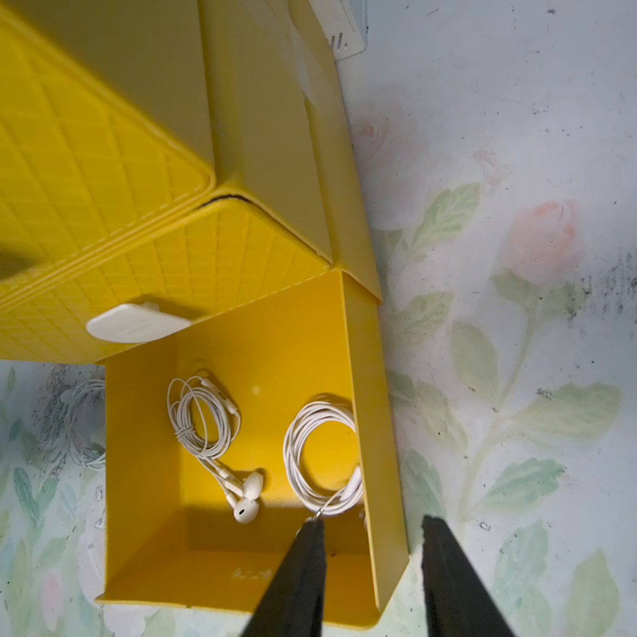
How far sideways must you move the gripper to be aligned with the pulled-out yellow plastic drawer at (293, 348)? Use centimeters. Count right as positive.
-5.4
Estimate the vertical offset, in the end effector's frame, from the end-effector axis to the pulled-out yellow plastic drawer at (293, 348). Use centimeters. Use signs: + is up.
-4.2
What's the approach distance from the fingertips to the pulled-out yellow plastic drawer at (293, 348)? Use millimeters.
169
